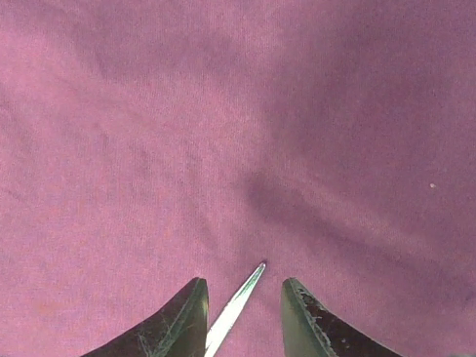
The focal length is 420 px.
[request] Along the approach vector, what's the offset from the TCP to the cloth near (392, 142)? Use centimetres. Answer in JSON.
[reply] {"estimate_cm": 6.9}
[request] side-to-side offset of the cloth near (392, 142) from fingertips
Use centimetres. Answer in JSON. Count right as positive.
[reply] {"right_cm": 6.6}
